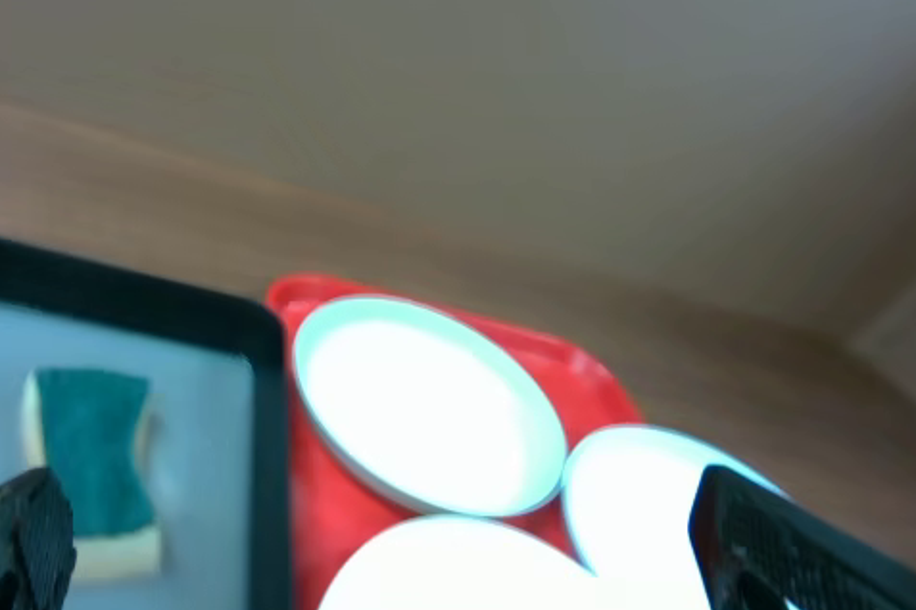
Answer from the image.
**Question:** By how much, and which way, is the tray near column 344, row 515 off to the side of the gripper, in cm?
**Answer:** 1.8 cm to the left.

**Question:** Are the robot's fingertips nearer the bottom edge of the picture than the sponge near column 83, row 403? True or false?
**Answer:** True.

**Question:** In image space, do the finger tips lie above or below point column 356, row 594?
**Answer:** Above.

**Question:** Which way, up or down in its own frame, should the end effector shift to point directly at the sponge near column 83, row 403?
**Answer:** Down.

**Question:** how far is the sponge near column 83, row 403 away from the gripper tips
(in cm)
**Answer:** Approximately 21.6 cm.

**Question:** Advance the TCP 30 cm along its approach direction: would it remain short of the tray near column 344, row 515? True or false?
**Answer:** False.

